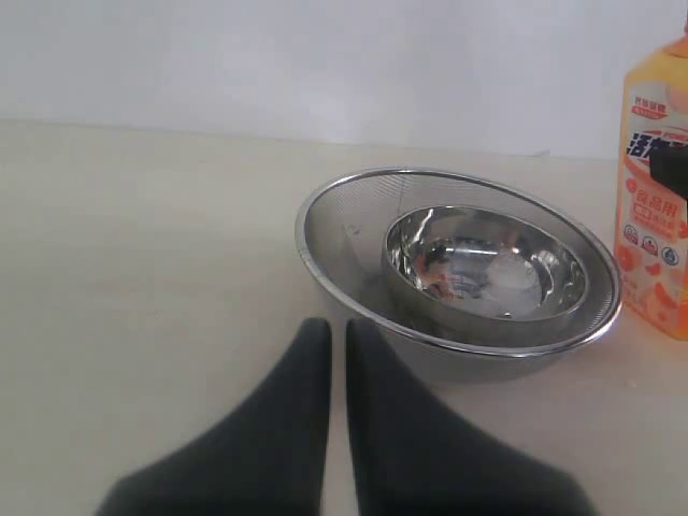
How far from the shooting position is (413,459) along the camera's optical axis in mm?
60

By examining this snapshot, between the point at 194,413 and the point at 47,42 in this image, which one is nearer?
the point at 194,413

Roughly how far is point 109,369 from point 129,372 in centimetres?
1.3

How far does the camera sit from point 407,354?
0.253m

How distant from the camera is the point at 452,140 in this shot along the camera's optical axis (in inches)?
27.62

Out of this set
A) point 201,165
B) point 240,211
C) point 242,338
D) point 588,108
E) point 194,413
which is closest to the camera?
point 194,413

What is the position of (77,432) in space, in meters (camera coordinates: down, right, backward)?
(0.109, -0.145, -0.294)

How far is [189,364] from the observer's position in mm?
344

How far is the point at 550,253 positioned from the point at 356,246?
0.117 meters

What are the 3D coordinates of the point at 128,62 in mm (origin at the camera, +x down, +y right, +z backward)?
(-197, -246, -615)

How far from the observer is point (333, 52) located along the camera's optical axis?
2.048ft

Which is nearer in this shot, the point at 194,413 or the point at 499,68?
the point at 194,413

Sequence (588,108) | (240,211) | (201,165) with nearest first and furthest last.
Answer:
(240,211) < (201,165) < (588,108)

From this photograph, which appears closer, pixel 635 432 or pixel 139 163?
pixel 635 432

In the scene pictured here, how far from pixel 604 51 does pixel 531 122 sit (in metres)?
0.113

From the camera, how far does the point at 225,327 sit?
1.234 feet

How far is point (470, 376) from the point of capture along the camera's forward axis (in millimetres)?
254

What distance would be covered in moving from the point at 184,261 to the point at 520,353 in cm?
29.7

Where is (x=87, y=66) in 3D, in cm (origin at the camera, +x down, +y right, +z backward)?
(-19.3, -29.3, -61.5)

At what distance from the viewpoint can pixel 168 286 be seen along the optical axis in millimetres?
408

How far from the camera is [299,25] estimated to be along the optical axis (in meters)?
0.604

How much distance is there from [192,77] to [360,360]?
60.3cm

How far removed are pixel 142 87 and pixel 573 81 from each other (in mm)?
526
